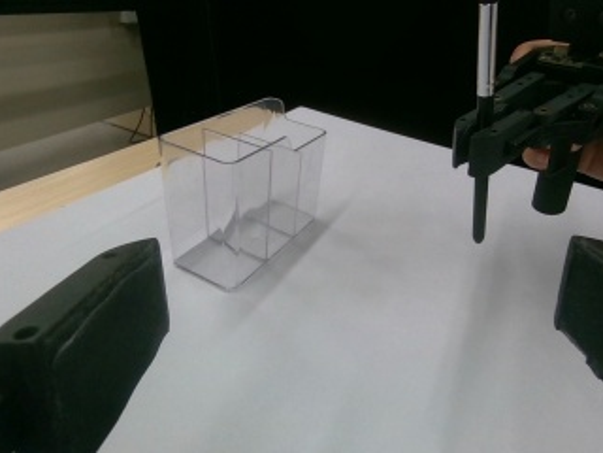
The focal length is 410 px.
Input: Locate the container with one point.
Output: (242,202)
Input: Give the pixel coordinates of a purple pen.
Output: No purple pen in view, so I can't say.
Input: Let me know the depth of the surface at (89,335). [centimeters]
Output: 6.7 cm
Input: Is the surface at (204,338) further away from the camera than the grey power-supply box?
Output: I can't answer that: there isn't a grey power-supply box in the photo.
